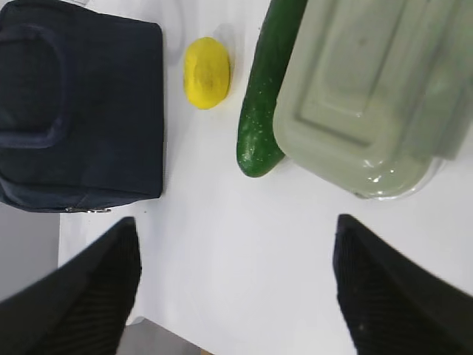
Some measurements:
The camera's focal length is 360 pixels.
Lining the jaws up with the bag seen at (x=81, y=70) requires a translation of 6.2 inches left and 0.1 inches up.
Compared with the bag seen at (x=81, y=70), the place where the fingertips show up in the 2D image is lower.
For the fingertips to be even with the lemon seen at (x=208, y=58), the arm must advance 9.8 inches.
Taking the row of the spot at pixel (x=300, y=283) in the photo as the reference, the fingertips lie above it.
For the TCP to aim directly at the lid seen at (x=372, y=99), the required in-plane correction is 2.6 inches right and 1.2 inches up.
